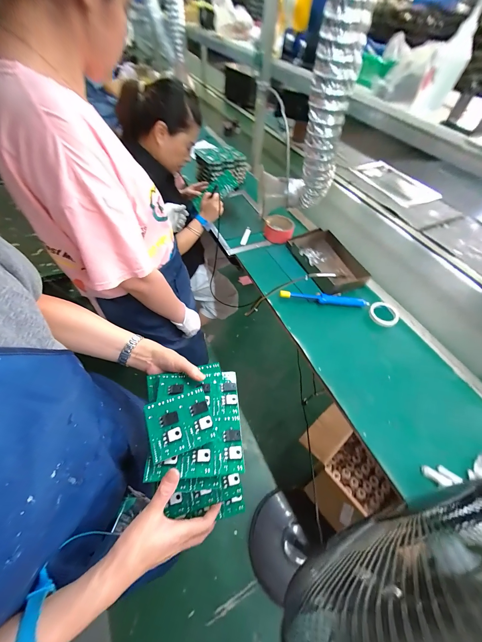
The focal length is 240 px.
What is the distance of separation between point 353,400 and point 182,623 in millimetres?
1165

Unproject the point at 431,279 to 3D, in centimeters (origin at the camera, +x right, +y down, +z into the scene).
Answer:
(87.4, -19.2, 108.5)

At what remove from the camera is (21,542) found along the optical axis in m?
0.188

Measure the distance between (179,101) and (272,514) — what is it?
1700 millimetres

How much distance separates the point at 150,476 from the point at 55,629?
13.8 cm

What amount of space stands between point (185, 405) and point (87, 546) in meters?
0.211

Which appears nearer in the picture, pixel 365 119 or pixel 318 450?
pixel 365 119

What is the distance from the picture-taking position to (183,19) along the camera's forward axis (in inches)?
63.04

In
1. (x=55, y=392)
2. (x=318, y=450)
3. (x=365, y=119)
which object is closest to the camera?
(x=55, y=392)

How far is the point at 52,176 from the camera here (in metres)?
0.345

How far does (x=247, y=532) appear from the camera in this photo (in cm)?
107.3

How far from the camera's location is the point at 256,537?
41.37 inches

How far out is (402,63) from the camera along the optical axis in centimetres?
68.0

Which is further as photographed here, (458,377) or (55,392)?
(458,377)

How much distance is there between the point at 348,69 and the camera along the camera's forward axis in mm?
640

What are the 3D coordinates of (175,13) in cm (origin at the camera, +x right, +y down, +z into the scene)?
(-42.9, -201.5, 154.9)

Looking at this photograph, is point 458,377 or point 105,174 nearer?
point 105,174

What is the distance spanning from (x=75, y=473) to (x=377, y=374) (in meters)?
0.732

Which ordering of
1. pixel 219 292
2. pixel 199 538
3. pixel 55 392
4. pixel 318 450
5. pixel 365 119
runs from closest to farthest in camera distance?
pixel 55 392, pixel 199 538, pixel 365 119, pixel 318 450, pixel 219 292

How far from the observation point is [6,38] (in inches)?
13.52

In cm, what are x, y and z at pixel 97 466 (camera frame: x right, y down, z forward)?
(-17.3, 17.5, 28.6)

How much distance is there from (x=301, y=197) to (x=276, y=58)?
62.5 centimetres

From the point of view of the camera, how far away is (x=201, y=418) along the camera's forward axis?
0.345 metres
